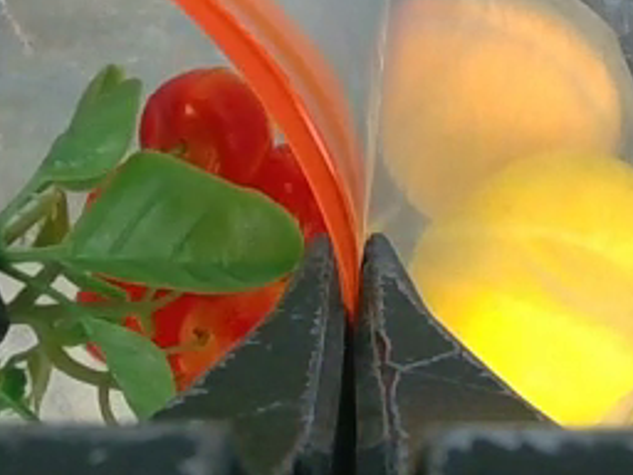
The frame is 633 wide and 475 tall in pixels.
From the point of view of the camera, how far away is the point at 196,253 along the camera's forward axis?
5.25 inches

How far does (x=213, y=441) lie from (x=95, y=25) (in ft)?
1.217

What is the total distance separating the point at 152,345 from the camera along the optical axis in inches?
5.47

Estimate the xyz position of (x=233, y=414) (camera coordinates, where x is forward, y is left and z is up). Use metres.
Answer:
(0.084, 0.007, -0.015)

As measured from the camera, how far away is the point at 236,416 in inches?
3.27

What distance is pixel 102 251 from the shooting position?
0.135 metres

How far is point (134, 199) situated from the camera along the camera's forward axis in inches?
5.32

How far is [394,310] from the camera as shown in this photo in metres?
0.111

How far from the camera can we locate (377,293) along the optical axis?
0.118 m

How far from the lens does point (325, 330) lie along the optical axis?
0.105m

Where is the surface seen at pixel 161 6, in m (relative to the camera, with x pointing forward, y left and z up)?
(0.381, 0.061, 0.092)

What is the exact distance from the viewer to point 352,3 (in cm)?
34.5

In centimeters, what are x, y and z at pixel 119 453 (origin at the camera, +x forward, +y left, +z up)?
(3.5, 0.7, -0.8)
